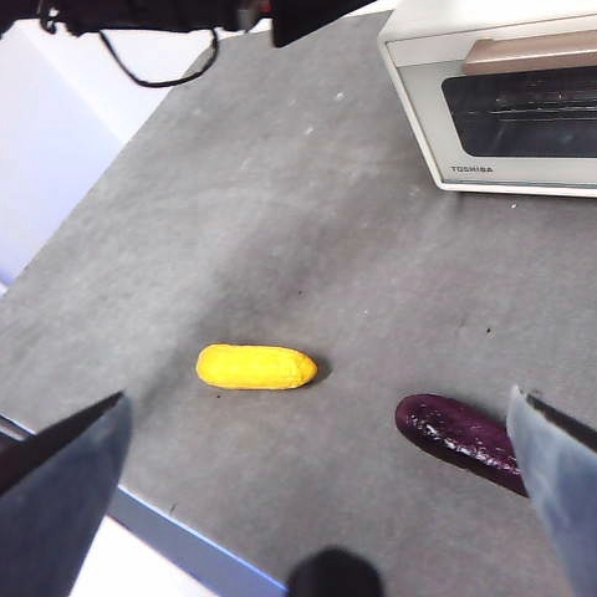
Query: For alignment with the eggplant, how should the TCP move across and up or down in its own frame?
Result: 0.097 m to the right and 0.172 m down
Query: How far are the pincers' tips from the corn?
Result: 0.400 m
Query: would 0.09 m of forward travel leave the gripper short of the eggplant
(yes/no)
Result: Yes
